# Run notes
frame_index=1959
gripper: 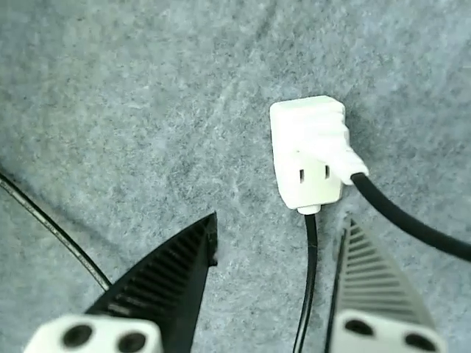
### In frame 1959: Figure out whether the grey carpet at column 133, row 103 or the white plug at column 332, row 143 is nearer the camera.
the white plug

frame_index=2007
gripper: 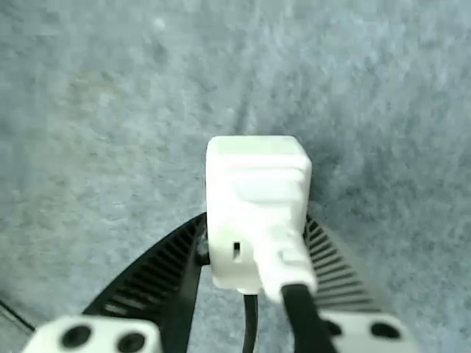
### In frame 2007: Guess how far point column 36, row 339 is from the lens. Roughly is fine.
0.07 m

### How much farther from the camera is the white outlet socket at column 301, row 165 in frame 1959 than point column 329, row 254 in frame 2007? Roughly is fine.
0.05 m

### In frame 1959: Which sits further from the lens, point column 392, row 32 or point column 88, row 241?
point column 88, row 241

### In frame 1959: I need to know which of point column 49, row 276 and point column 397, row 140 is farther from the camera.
point column 49, row 276

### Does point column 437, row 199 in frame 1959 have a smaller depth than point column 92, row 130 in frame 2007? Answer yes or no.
no

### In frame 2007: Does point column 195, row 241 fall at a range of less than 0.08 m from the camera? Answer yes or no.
no

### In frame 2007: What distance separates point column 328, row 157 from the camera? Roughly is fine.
0.13 m

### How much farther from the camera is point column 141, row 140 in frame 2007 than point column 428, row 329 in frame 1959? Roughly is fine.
0.06 m

